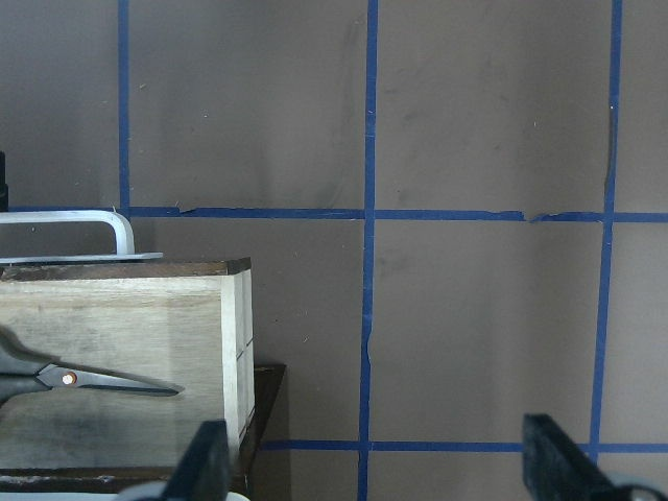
Right now, the scissors is 30.8 cm from the gripper tips.
